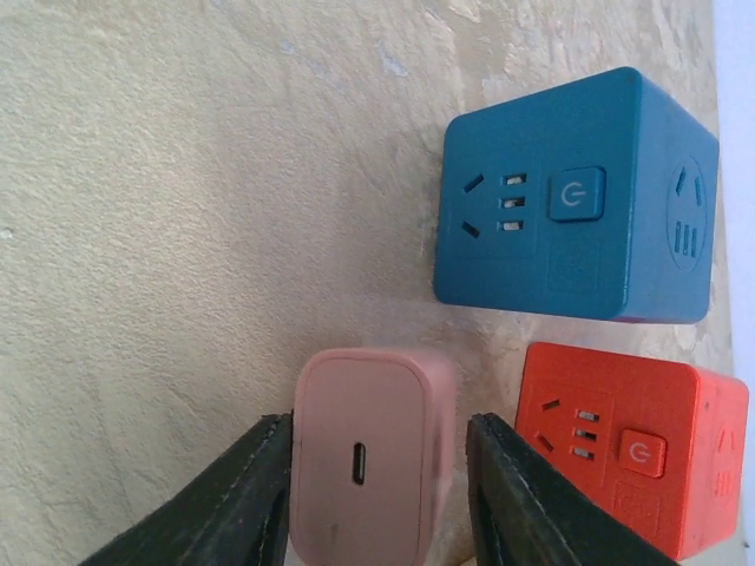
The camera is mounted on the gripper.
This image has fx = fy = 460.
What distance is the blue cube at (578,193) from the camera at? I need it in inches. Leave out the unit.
4.3

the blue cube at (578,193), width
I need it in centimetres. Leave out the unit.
8.0

